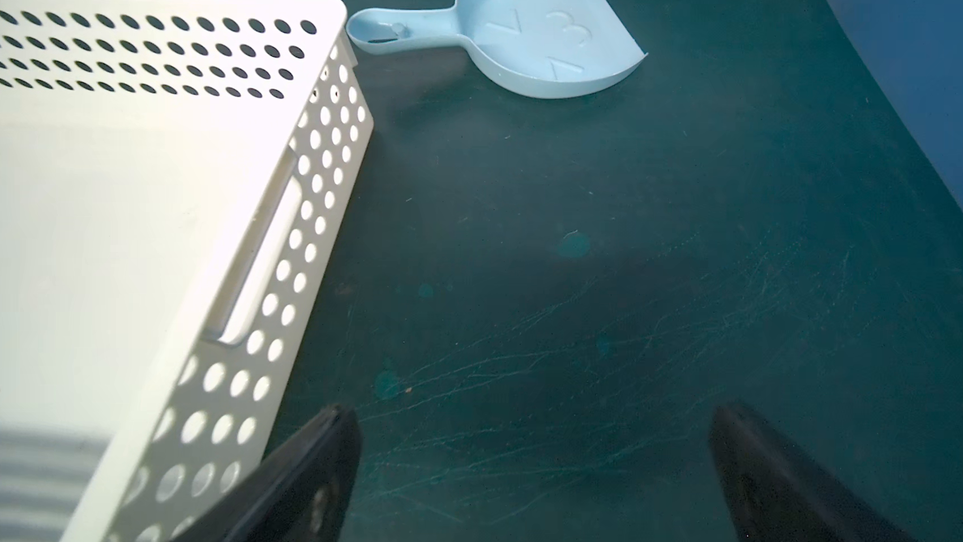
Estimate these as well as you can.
Your fingertips get to the white perforated plastic basket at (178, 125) if you move the hand 9.7 inches to the left, 1.0 inches up and 7.9 inches forward.
